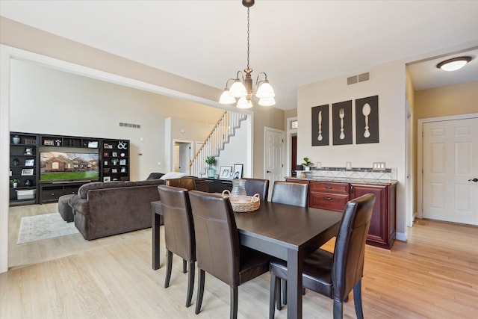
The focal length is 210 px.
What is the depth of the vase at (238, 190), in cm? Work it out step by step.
Opposite edges: (239, 179), (239, 202)
Physical size ~ 22.4 cm
Size in the image = 202 - 179 = 23 px
Depth = focal length * physical size / size in the image = 210 * 22.4 / 23 = 204.5 cm
